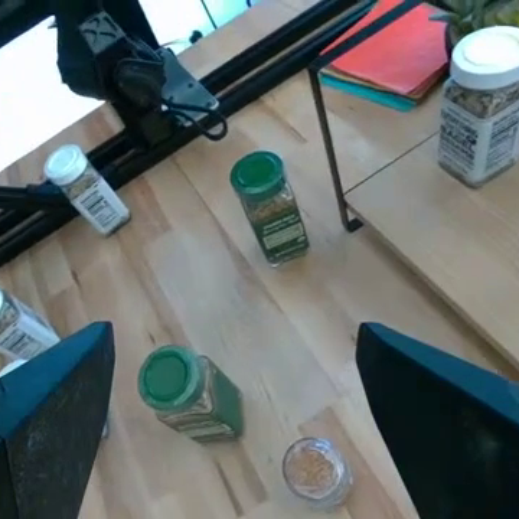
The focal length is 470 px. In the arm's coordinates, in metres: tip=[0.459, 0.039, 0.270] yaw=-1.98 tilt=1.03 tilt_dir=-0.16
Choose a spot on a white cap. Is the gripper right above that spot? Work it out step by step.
White cap: at (495, 52)
Where the gripper would land: (361, 509)
Offset right in the picture: about 0.141 m
Offset up in the picture: about 0.227 m
Picture right, in the arm's axes = (cos(yaw), sin(yaw)) = (cos(-1.98), sin(-1.98)) = (-0.398, -0.917)
Picture up, in the arm's axes = (-sin(yaw), cos(yaw)) = (0.917, -0.398)
Move = offset right * picture right + offset up * picture up = 0.141 * (-0.398, -0.917) + 0.227 * (0.917, -0.398) = (0.152, -0.220) m
New position = tip + move = (0.459, 0.039) + (0.152, -0.220) = (0.611, -0.181) m
Length of the move = sqrt(0.152^2 + (-0.220)^2) = 0.267 m
Lined up (within 0.02 m)? 0.267 >= 0.02, so no
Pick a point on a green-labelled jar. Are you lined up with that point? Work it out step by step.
Green-labelled jar: at (191, 395)
Where the gripper would land: (361, 509)
Offset right in the picture: about -0.083 m
Offset up in the picture: about 0.056 m
Picture right, in the arm's axes = (cos(yaw), sin(yaw)) = (cos(-1.98), sin(-1.98)) = (-0.398, -0.917)
Picture up, in the arm's axes = (-sin(yaw), cos(yaw)) = (0.917, -0.398)
Move = offset right * picture right + offset up * picture up = -0.083 * (-0.398, -0.917) + 0.056 * (0.917, -0.398) = (0.084, 0.054) m
New position = tip + move = (0.459, 0.039) + (0.084, 0.054) = (0.543, 0.093) m
Length of the move = sqrt(0.084^2 + 0.054^2) = 0.100 m
Lined up (within 0.02 m)? 0.100 >= 0.02, so no
